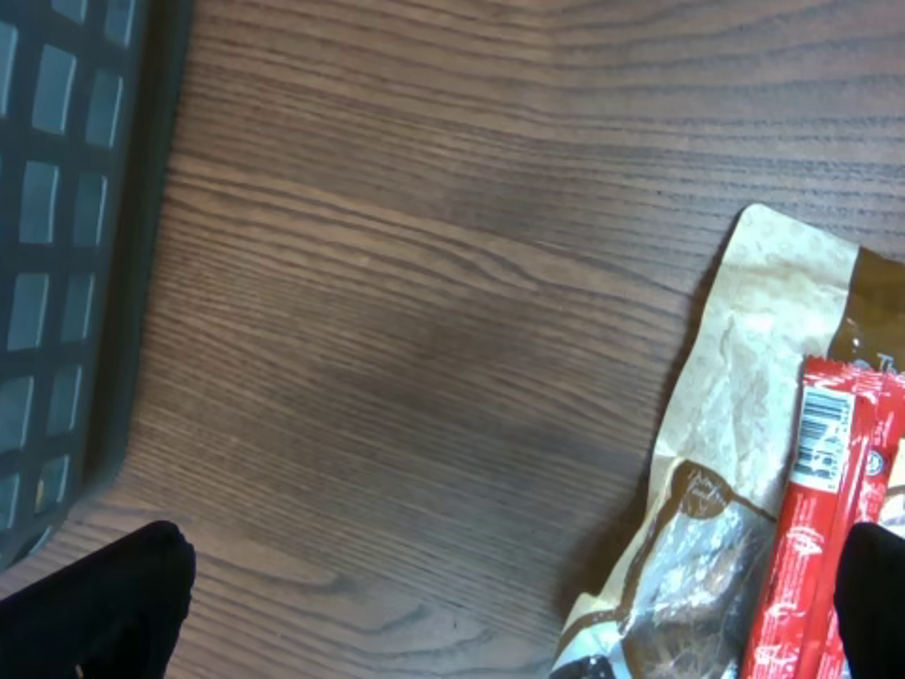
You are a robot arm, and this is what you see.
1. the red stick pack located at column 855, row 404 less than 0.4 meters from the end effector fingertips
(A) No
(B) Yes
B
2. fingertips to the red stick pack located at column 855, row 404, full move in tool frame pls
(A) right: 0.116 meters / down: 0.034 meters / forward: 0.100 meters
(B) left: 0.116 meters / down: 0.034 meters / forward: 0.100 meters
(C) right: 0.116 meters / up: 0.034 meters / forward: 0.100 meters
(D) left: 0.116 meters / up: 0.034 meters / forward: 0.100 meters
A
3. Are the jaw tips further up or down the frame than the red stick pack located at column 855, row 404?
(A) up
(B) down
B
